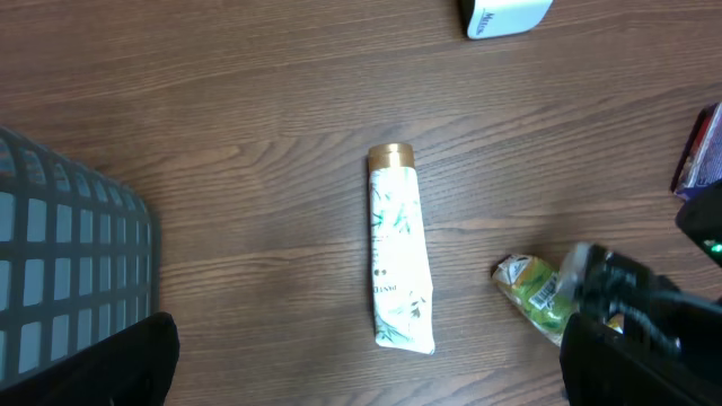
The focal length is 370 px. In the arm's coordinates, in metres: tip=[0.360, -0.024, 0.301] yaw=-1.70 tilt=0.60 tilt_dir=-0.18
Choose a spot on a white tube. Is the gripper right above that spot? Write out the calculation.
White tube: at (399, 259)
Where the gripper would land: (352, 276)
Error right in the image ≈ 0.045 m
Error up in the image ≈ 0.018 m
Image right, in the arm's axes = (cos(yaw), sin(yaw)) = (cos(-1.70), sin(-1.70)) = (-0.129, -0.992)
Image up, in the arm's axes = (-sin(yaw), cos(yaw)) = (0.992, -0.129)
Move = error right × image right + error up × image up = 0.045 × (-0.129, -0.992) + 0.018 × (0.992, -0.129) = (0.012, -0.047) m
Goal = tip + move = (0.360, -0.024) + (0.012, -0.047) = (0.372, -0.071) m
Distance to move = √(0.012² + (-0.047)²) = 0.049 m
Lined up (within 0.02 m)? 0.049 ≥ 0.02, so no
